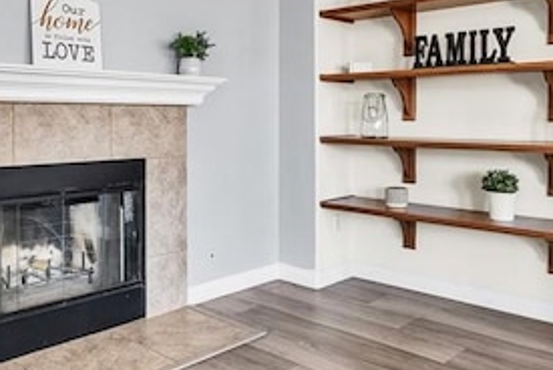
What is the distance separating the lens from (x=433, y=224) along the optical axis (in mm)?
3408

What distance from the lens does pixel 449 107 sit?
349 centimetres

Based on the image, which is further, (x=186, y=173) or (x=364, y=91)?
(x=364, y=91)

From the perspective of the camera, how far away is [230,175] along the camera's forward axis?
338 cm

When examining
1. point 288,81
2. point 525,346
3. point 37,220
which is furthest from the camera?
point 288,81

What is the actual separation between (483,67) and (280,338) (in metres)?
1.63

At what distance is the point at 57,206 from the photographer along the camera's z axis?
2.52 metres

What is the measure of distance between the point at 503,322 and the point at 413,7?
5.59 feet

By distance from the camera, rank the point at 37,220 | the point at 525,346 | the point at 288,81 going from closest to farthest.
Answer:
the point at 37,220, the point at 525,346, the point at 288,81

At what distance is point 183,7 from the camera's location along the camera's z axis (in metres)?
2.99

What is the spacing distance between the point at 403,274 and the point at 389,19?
152 centimetres

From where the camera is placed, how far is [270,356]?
2.60 meters

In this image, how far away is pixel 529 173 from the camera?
10.8 ft

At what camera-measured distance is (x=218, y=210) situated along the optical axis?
332cm

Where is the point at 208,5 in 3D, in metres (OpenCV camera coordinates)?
(-0.38, -0.99, 3.13)

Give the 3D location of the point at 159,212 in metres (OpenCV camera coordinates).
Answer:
(-0.60, 0.13, 2.95)

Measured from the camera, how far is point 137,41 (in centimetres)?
277

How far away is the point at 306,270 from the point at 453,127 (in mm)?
1161

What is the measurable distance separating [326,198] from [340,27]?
1.06 metres

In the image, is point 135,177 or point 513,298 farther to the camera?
point 513,298

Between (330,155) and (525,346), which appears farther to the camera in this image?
(330,155)

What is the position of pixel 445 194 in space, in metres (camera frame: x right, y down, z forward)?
(0.91, 0.03, 3.56)

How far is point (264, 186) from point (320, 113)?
550 millimetres
